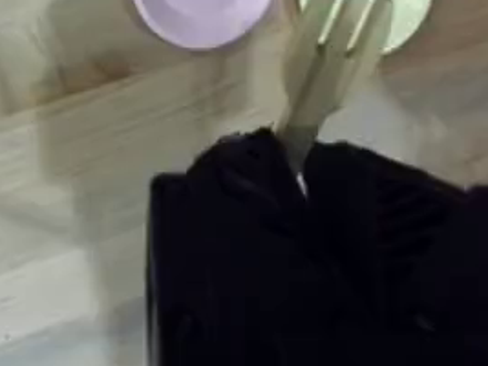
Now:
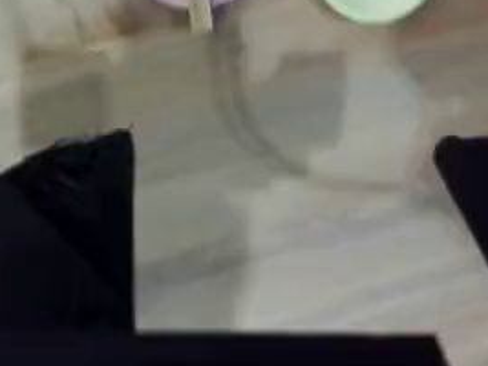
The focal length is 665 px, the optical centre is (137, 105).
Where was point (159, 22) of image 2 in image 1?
[148, 67]
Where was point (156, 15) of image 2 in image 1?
[146, 59]
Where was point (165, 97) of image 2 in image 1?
[154, 140]
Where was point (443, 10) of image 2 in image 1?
[433, 36]
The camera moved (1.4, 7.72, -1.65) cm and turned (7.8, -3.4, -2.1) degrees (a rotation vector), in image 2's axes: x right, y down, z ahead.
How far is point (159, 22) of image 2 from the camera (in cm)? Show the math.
In image 1: (148, 67)
Lens distortion: small
With the camera's turn undone = (148, 67) rotated by (-7.8, 3.4, 2.1) degrees = (187, 159)
Parallax in y = 159 - 22 = 137 px
Pixels from centre = 159 - 105 = 54 px
Depth = (focal length * move down - pixels from centre * move ahead) / parallax = (665 * 7.72 - 54 * (-1.65)) / 137 = (5133.8 - (-89.1)) / 137 = 5222.9 / 137 = 38.1 cm
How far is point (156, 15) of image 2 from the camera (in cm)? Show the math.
In image 1: (146, 59)
Lens distortion: small
With the camera's turn undone = (146, 59) rotated by (-7.8, 3.4, 2.1) degrees = (186, 151)
Parallax in y = 151 - 15 = 136 px
Pixels from centre = 151 - 105 = 46 px
Depth = (focal length * move down - pixels from centre * move ahead) / parallax = (665 * 7.72 - 46 * (-1.65)) / 136 = (5133.8 - (-75.9)) / 136 = 5209.7 / 136 = 38.3 cm
